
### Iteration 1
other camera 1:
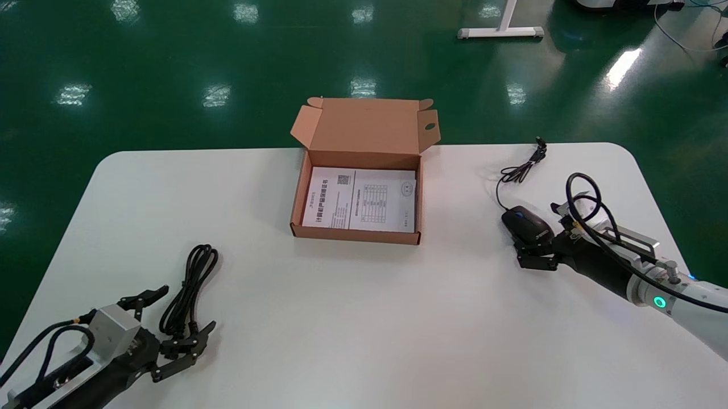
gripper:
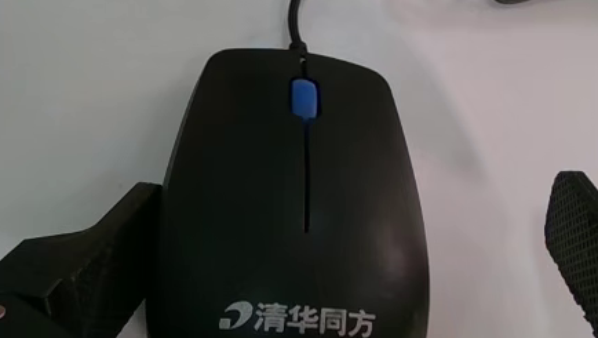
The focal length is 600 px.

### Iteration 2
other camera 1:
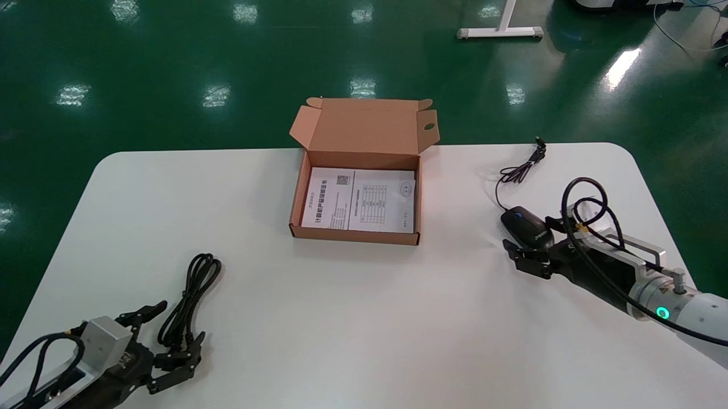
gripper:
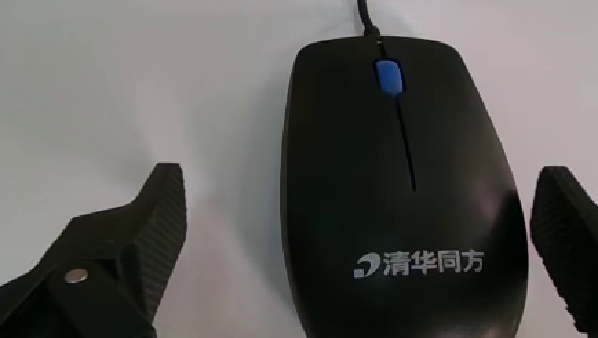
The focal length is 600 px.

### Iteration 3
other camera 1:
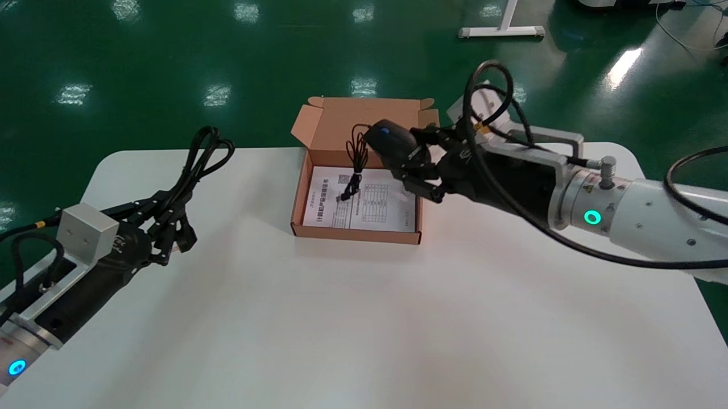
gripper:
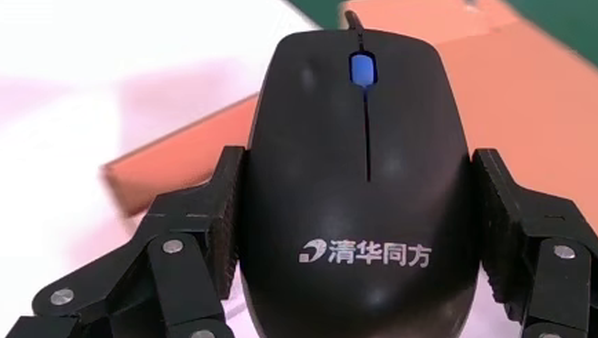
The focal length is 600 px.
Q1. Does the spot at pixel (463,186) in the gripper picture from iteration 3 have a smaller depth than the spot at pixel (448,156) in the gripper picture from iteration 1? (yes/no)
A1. yes

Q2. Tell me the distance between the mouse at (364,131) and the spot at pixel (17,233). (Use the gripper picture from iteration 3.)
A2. 0.318 metres

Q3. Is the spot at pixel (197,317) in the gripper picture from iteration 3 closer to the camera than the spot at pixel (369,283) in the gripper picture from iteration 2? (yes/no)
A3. yes

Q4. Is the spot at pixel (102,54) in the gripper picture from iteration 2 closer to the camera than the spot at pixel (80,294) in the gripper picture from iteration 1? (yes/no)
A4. no

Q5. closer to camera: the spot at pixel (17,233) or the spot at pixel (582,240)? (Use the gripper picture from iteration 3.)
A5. the spot at pixel (582,240)

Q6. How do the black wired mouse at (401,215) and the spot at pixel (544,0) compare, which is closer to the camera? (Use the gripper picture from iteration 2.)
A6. the black wired mouse at (401,215)

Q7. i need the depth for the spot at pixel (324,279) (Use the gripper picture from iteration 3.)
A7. 0.124 metres

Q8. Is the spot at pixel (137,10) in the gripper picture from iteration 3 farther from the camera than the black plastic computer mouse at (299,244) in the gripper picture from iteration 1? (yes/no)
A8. yes

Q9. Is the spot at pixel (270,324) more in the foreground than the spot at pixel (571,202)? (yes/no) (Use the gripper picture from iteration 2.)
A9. no

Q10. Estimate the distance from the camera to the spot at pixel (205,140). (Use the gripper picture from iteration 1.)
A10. 0.137 metres

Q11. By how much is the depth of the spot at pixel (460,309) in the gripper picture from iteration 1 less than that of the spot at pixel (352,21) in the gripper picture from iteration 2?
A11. 0.049 metres

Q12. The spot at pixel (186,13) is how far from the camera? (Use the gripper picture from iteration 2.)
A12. 0.208 metres

